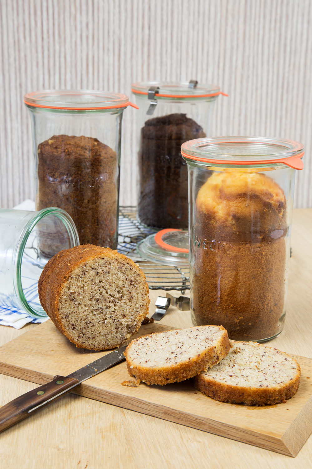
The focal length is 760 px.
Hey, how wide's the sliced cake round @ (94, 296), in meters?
0.089 meters
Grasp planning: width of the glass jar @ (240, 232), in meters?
0.089 meters
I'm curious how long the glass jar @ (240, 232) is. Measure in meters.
0.179 meters
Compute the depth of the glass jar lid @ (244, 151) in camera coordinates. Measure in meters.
0.711 meters
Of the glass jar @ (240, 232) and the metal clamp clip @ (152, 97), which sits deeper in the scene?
the metal clamp clip
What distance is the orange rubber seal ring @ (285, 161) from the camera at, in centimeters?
64.8 centimeters
